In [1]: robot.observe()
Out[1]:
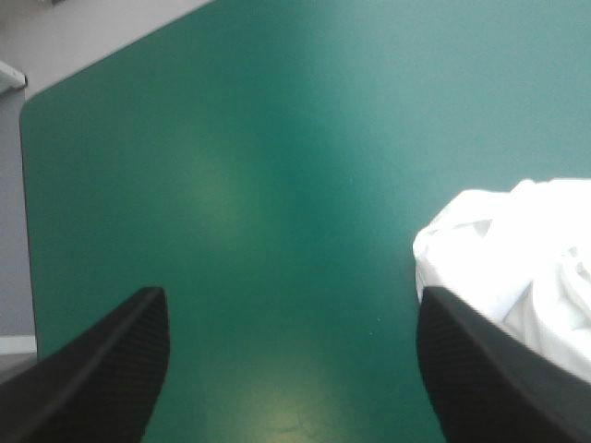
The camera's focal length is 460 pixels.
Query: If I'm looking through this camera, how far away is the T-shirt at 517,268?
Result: 34.4 cm
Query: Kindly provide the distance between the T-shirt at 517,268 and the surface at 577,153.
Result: 11.2 cm
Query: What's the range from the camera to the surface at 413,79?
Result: 44.3 cm
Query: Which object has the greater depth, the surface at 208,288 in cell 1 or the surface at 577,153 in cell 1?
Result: the surface at 208,288 in cell 1
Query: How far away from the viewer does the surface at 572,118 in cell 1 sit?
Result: 38.2 cm
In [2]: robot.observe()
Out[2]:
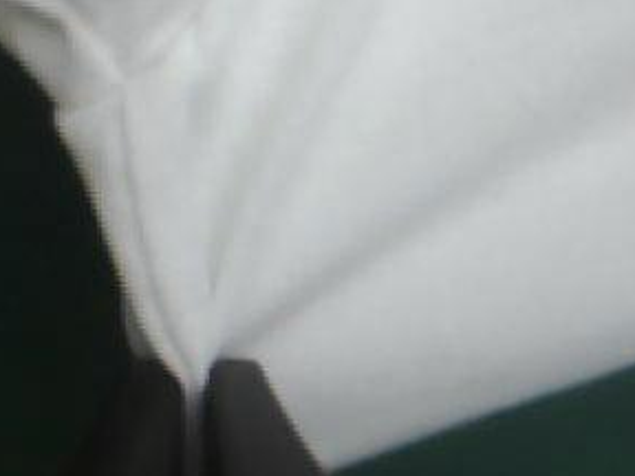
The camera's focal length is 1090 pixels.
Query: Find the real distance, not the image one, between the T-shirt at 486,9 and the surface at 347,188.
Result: 3.5 cm
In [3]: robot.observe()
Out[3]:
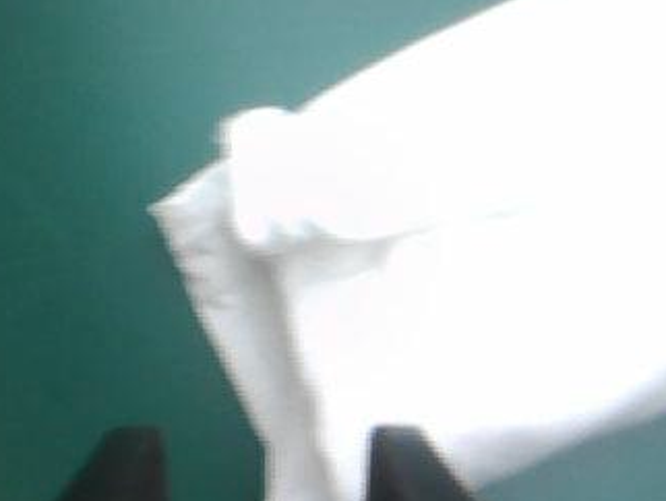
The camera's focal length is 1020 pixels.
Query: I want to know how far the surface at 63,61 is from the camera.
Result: 33.9 cm
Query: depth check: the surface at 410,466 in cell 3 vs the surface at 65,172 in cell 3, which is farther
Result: the surface at 65,172 in cell 3
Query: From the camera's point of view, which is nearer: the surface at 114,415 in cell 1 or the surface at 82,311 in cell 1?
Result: the surface at 114,415 in cell 1
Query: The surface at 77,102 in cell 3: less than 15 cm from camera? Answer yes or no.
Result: no
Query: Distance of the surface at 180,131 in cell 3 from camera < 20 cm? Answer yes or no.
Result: no
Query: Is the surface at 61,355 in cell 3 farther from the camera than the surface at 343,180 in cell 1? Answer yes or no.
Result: no
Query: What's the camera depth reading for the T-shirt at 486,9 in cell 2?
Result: 16.0 cm
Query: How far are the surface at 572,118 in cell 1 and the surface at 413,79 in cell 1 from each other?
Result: 13.9 cm
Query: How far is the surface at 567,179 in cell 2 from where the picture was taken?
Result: 16.2 cm
